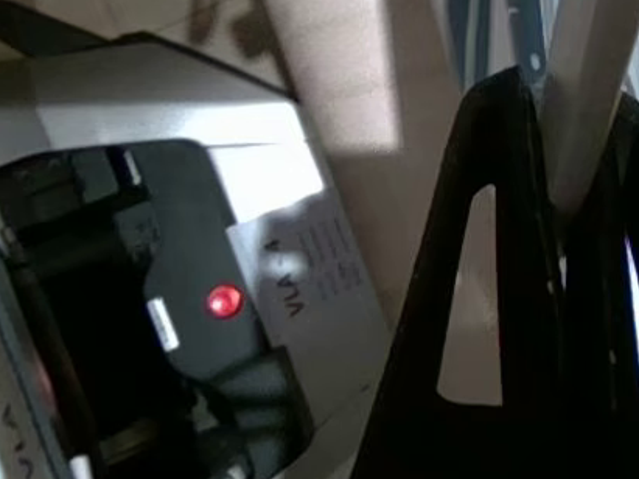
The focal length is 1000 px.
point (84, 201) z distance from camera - 781 mm
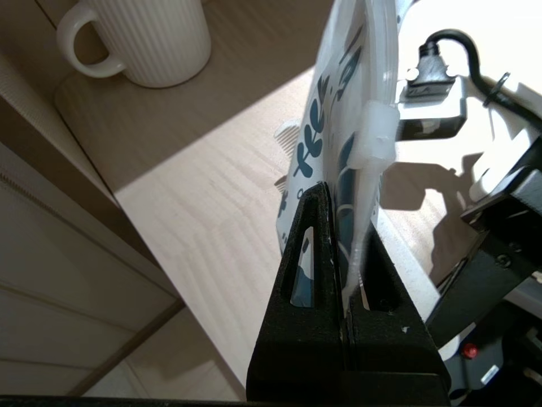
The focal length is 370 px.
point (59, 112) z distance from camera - 358 mm
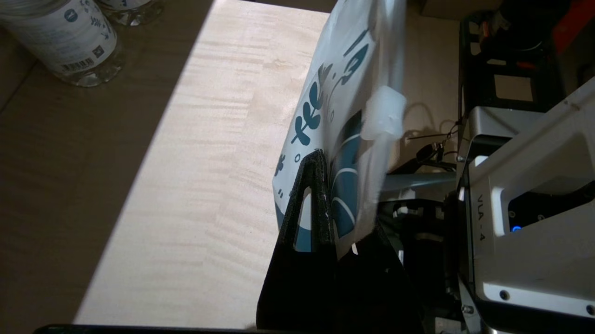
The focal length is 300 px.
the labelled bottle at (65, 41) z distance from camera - 245 mm
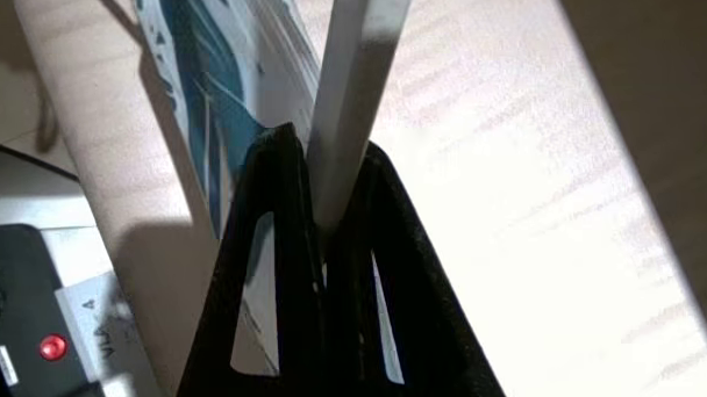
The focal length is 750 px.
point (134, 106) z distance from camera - 281 mm
